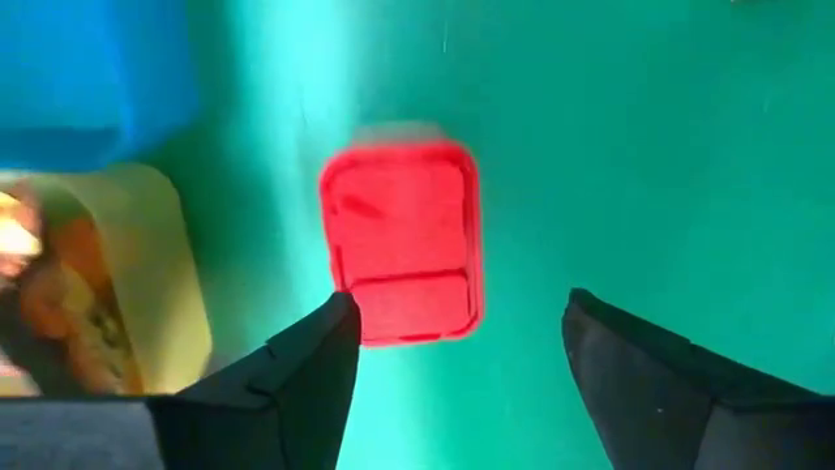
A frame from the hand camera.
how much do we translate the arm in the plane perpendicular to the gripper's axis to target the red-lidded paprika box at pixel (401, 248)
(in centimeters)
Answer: left 1.7cm, up 0.7cm
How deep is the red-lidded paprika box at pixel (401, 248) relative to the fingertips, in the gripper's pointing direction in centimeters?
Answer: about 2.7cm
